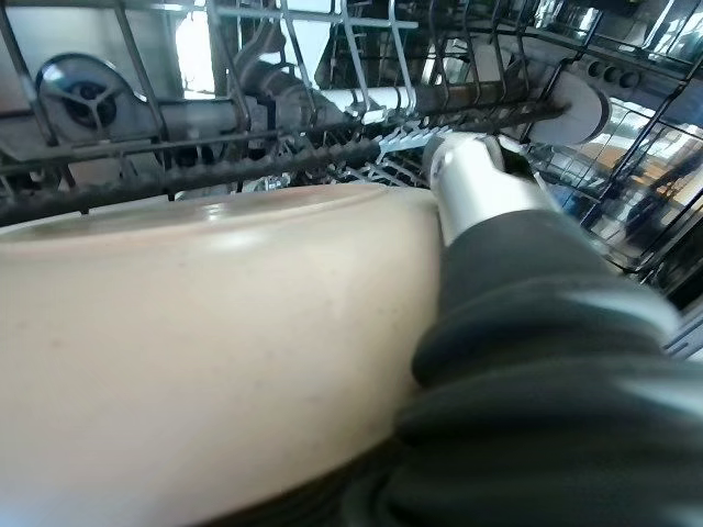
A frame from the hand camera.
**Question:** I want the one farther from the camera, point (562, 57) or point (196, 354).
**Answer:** point (562, 57)

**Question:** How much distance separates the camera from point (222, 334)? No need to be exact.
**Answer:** 6 centimeters

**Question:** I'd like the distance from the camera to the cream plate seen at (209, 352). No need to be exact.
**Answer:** 6 centimeters

